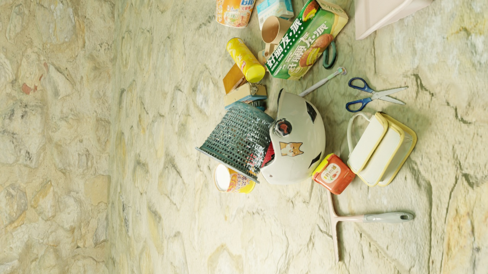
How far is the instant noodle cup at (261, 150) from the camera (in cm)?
119.9
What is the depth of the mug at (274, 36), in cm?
109.8
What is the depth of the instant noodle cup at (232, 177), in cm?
129.7
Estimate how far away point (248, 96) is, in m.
1.239
